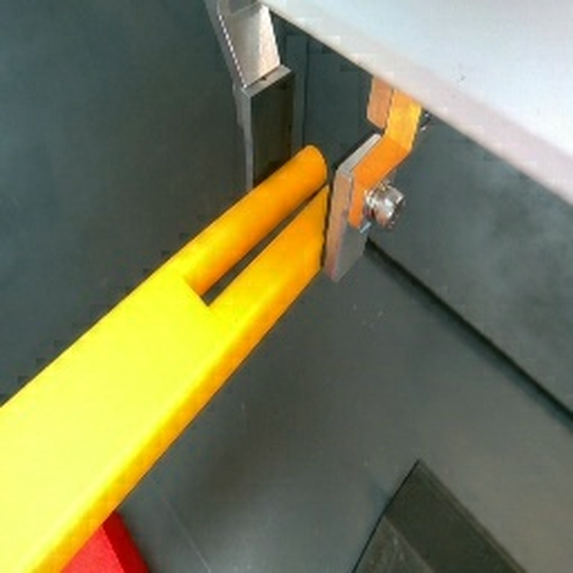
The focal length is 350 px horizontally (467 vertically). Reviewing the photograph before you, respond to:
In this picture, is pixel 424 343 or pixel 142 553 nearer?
pixel 142 553

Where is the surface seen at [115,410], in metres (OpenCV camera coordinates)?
(-0.045, 0.025, 0.094)

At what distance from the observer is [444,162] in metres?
0.313

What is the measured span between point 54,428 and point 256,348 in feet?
0.718

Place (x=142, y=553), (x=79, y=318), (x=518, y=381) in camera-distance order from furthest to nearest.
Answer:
(x=518, y=381) > (x=79, y=318) > (x=142, y=553)

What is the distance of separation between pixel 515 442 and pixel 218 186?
297 mm

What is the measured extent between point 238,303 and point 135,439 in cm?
4.4

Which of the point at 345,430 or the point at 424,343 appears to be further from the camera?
the point at 424,343

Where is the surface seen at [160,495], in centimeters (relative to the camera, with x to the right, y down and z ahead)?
(-8.8, 11.4, 25.5)

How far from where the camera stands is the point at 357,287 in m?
0.334

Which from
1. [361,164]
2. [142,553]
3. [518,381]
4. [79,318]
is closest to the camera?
[361,164]

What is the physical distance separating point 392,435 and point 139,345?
0.228 m

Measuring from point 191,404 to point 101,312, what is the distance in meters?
0.209

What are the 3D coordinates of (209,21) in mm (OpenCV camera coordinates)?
(-63, -178, 309)

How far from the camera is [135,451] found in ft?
0.300

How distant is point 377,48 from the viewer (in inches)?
2.79

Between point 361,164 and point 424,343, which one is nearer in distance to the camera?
point 361,164

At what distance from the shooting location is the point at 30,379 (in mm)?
253

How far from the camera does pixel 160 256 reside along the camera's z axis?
0.300 m

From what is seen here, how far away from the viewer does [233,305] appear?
116 millimetres

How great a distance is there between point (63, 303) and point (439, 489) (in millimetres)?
283

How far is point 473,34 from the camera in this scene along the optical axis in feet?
0.198

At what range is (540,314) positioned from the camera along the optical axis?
283mm
